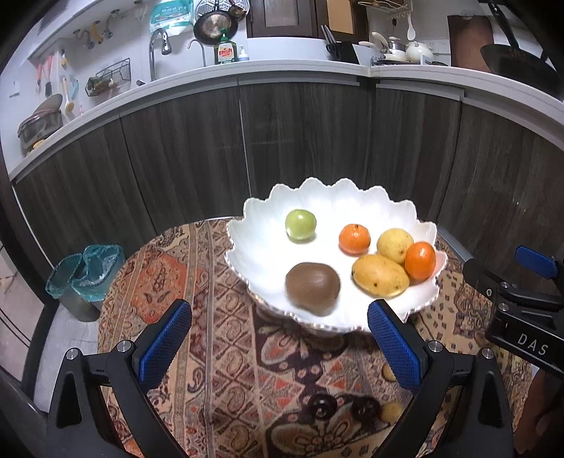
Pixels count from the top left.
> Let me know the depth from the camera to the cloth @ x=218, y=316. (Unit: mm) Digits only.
243
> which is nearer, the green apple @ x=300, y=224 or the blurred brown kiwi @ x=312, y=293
blurred brown kiwi
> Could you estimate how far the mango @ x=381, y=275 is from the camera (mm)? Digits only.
229
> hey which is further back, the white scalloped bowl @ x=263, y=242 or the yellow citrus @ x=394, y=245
white scalloped bowl
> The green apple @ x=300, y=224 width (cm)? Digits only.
4.5
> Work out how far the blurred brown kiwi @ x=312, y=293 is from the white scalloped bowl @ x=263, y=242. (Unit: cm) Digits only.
12.6
